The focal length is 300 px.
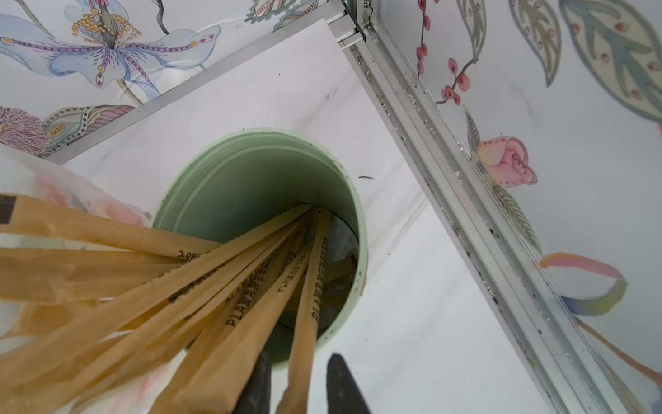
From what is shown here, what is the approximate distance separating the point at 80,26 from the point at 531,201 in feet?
1.497

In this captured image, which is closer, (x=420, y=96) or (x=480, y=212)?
(x=480, y=212)

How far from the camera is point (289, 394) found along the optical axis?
3.40 inches

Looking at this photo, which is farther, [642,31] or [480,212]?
[480,212]

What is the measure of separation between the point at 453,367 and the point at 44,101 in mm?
497

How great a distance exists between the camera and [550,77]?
0.209 m

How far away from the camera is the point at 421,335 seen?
0.260 m

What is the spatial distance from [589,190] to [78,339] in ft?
0.940

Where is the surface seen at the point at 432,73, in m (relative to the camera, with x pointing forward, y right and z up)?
(0.338, 0.106, 0.134)

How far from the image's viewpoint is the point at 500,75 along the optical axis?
0.812 ft

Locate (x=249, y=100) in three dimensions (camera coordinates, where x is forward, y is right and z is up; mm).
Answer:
(333, -94, 113)

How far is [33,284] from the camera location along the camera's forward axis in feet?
0.295

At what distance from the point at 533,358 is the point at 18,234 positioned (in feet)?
1.137

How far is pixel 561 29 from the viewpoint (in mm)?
188

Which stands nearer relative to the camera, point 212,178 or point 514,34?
point 212,178

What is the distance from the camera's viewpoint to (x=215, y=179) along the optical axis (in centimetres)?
16.8

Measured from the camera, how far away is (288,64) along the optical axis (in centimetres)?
33.9

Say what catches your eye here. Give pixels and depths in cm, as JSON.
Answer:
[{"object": "mint-green cup", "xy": [249, 167], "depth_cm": 17.8}]
